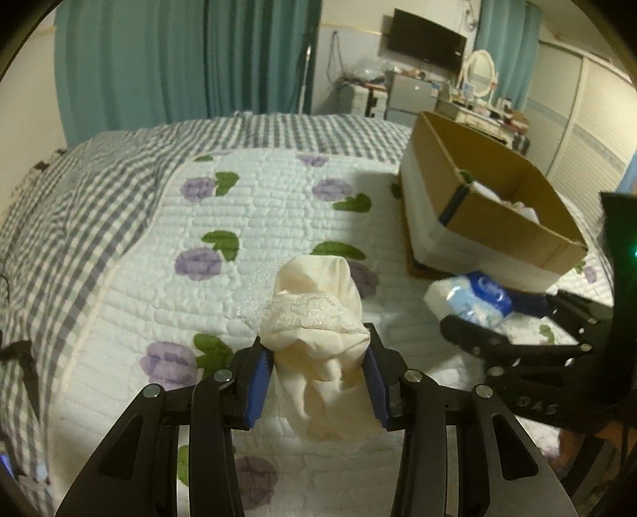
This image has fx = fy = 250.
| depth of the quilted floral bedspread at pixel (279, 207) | 257 millimeters |
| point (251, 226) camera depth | 238 millimeters |
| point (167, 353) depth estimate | 149 millimeters |
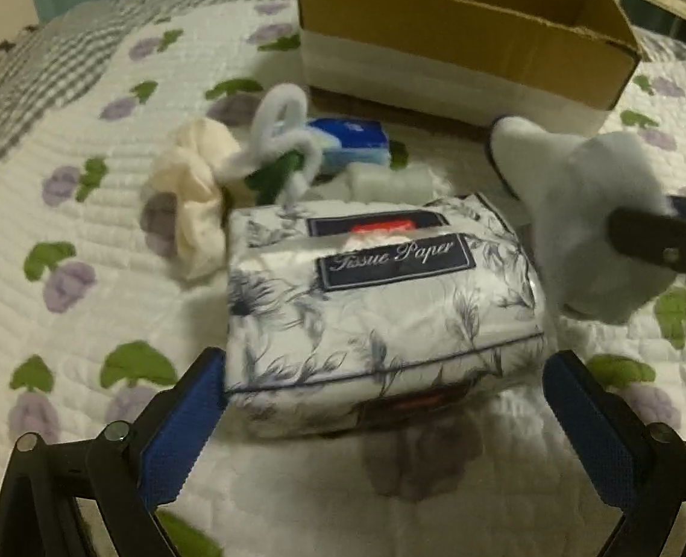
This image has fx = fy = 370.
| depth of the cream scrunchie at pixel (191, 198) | 192 millimeters |
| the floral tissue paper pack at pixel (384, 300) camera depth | 113 millimeters |
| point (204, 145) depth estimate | 199 millimeters |
